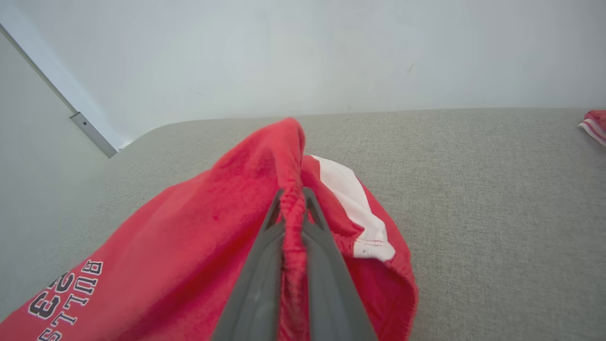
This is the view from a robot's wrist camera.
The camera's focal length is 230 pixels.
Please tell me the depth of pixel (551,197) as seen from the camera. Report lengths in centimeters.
Approximately 15.8 cm
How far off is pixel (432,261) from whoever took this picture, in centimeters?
Approximately 14.3 cm
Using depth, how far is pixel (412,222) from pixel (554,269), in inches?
Approximately 3.1 in
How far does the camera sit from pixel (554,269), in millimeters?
Approximately 124 mm
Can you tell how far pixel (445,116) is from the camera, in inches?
Approximately 10.6 in
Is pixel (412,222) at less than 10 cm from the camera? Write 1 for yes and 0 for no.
0
